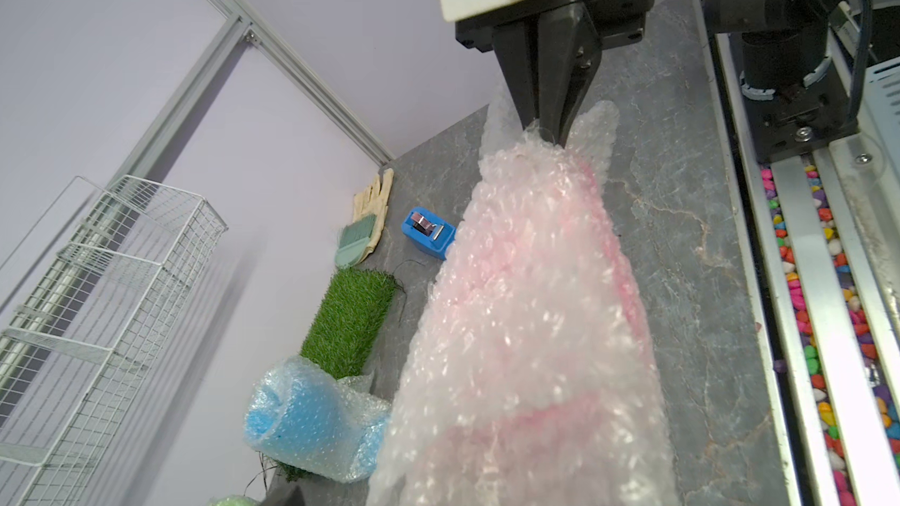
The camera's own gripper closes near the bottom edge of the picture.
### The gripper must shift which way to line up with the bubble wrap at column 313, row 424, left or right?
Left.

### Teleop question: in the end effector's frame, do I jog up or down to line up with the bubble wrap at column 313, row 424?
Down.

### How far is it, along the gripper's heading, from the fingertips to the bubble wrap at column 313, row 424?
9.3 in.

